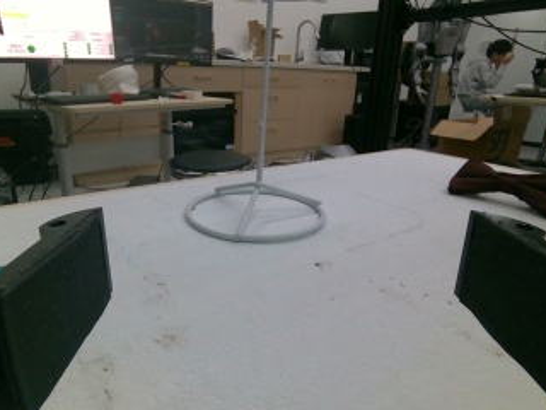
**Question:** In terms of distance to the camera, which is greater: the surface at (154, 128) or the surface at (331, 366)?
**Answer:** The surface at (154, 128) lies farther out.

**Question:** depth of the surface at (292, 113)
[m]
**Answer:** About 3.19m from the camera.

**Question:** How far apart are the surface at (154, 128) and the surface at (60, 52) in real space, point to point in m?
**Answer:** I get 0.61m.

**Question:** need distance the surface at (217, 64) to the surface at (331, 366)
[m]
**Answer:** My estimate is 2.70m.

